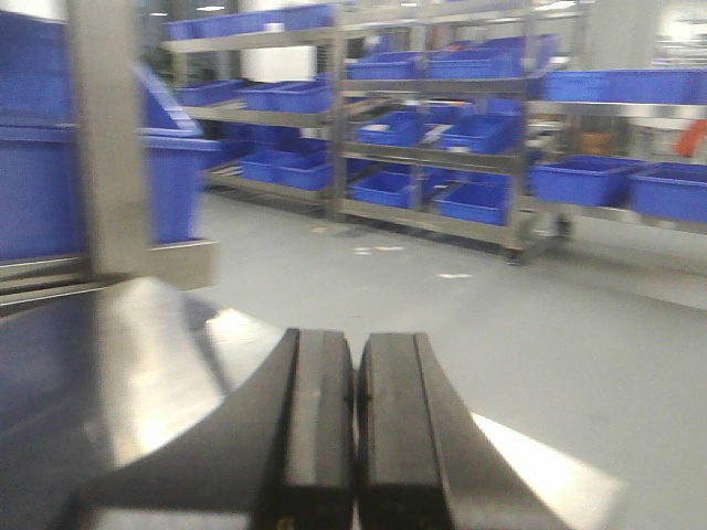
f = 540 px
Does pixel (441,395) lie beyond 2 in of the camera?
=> Yes.
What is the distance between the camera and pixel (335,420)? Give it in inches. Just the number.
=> 3.5
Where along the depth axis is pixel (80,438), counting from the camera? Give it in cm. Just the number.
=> 35.6
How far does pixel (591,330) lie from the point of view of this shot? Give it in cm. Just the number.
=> 214.9
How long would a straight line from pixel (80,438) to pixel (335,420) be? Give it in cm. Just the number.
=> 33.3
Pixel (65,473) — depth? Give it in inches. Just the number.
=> 13.2
